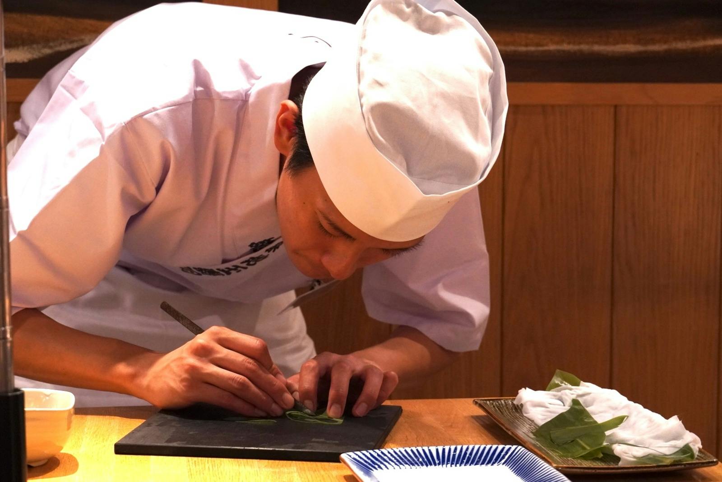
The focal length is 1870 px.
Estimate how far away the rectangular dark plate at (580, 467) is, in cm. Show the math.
Endpoints: (473, 401), (713, 465)
Physical size ≈ 23.1 cm
Size in the image = √((713 - 473)² + (465 - 401)²) = 248 px
Depth = focal length × physical size / size in the image = 1870 × 23.1 / 248 = 174.2 cm
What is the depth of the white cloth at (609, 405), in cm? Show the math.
Endpoints: (538, 391), (695, 457)
Physical size ≈ 16.5 cm
Size in the image = √((695 - 538)² + (457 - 391)²) = 170 px
Depth = focal length × physical size / size in the image = 1870 × 16.5 / 170 = 181.5 cm
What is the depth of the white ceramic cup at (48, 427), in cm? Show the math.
Endpoints: (34, 388), (38, 466)
Physical size ≈ 7.2 cm
Size in the image = √((38 - 34)² + (466 - 388)²) = 78 px
Depth = focal length × physical size / size in the image = 1870 × 7.2 / 78 = 172.6 cm
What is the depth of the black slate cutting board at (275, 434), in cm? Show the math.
Endpoints: (127, 434), (390, 432)
Physical size ≈ 25.4 cm
Size in the image = √((390 - 127)² + (434 - 432)²) = 263 px
Depth = focal length × physical size / size in the image = 1870 × 25.4 / 263 = 180.6 cm
